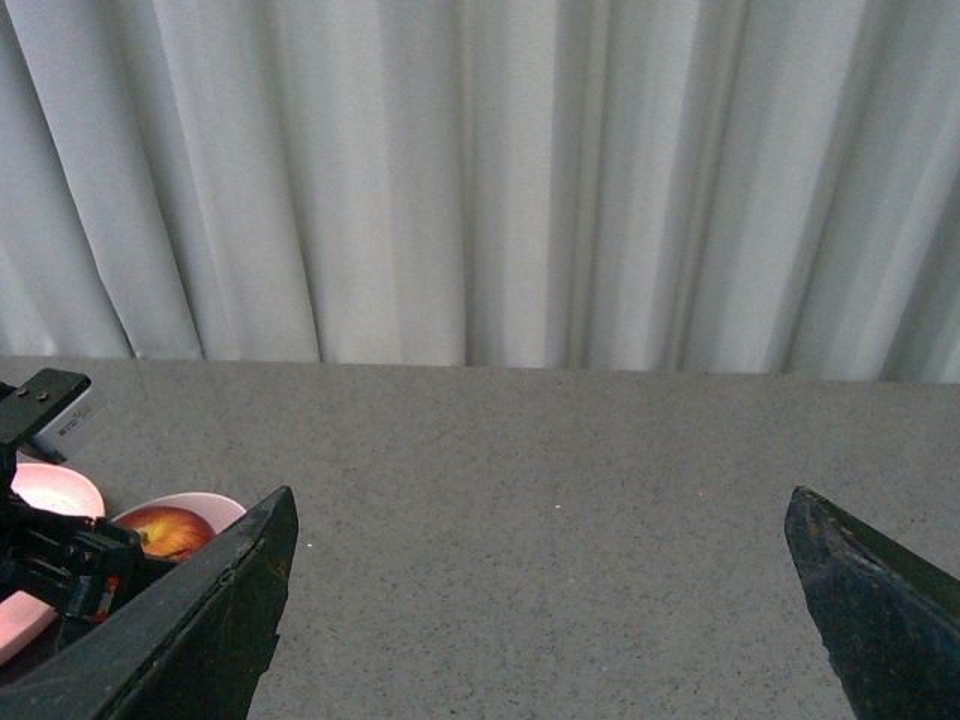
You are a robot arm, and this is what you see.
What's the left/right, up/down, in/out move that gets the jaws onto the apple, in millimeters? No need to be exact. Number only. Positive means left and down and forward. +228, +243, +229
